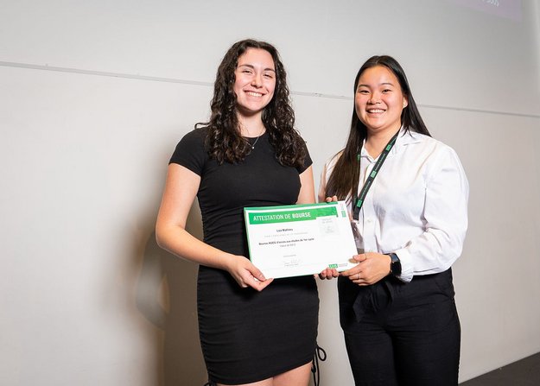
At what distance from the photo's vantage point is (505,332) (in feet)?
10.8

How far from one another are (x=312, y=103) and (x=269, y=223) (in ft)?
4.43

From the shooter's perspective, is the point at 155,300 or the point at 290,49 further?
the point at 290,49

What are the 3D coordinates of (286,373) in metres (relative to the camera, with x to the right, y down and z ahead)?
(0.05, 0.55, 1.34)

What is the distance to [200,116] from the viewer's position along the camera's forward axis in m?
2.09

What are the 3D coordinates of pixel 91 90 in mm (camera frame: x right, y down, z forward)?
(-741, -426, 1828)

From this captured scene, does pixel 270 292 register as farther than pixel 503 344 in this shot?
No

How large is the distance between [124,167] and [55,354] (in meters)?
0.80

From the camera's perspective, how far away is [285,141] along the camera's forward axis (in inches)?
56.6

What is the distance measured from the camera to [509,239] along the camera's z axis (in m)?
3.33

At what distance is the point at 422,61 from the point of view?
2.94 metres

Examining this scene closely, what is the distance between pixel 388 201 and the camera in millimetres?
1405

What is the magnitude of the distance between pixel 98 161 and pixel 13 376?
0.89 m

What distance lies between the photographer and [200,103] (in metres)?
2.09

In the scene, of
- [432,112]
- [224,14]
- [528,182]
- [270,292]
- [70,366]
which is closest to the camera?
[270,292]

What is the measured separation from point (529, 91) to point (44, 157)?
3.51 metres

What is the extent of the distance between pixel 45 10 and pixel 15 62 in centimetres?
24

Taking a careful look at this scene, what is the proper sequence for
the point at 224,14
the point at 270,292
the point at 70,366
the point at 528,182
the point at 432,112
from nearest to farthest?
the point at 270,292 → the point at 70,366 → the point at 224,14 → the point at 432,112 → the point at 528,182

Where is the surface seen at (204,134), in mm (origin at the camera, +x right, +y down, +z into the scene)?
(-199, -178, 1341)

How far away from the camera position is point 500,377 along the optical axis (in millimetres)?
3023

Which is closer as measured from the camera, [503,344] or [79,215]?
[79,215]

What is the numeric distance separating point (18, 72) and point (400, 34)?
2216mm

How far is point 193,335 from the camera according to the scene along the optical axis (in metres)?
2.09
